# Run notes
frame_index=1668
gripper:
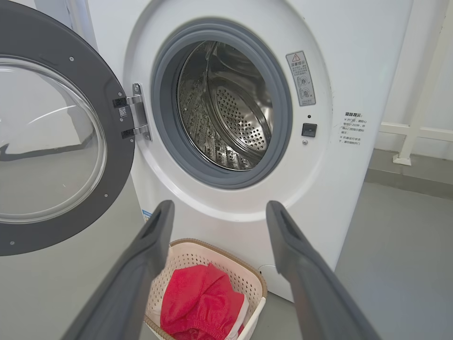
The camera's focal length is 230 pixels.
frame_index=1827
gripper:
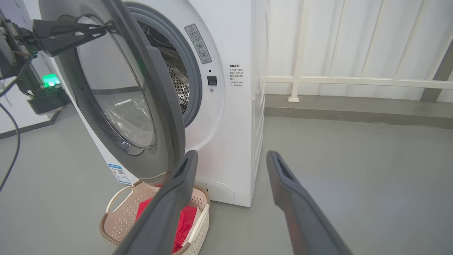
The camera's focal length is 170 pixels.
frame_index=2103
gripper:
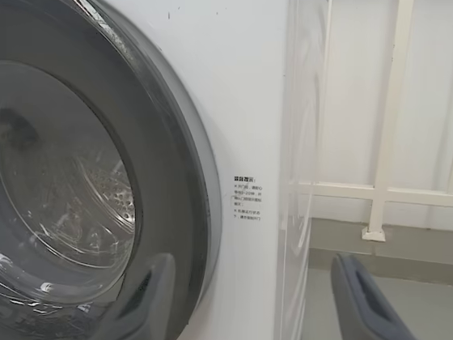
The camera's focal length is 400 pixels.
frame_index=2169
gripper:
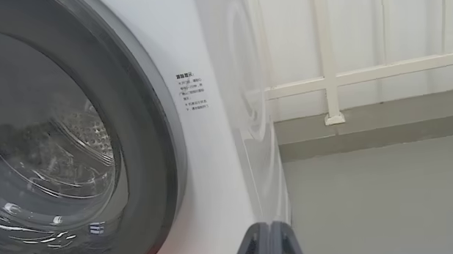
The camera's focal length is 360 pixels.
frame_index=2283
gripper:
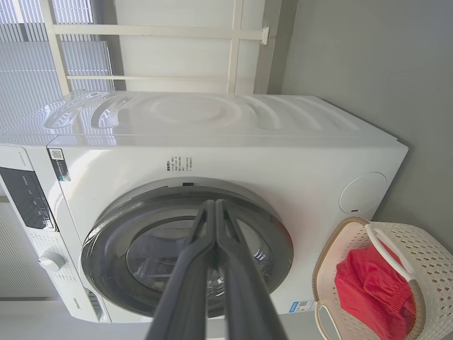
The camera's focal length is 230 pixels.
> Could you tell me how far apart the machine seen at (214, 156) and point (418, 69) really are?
403 mm
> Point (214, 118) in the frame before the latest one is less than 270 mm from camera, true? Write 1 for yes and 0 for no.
0
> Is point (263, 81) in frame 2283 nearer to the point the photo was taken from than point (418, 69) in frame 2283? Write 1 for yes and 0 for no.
0
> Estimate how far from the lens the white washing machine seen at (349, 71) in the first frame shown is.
The depth is 291 mm.
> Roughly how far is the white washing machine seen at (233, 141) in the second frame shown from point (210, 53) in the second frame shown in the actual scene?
The distance is about 207 mm.
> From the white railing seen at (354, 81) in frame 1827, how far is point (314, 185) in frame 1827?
Estimated: 681 mm.
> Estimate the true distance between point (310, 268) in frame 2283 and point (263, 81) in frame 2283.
I get 741 mm.
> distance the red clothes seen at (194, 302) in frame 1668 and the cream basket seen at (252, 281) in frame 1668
Roughly 130 mm.
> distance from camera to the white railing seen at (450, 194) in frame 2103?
That's 1015 mm.
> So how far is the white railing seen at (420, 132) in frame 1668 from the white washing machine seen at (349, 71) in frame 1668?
Straight line: 816 mm.
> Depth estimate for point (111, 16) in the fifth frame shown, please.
It's about 860 mm away.
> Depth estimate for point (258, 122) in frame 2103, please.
Close to 355 mm.
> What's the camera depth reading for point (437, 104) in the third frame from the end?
I'd estimate 1007 mm.
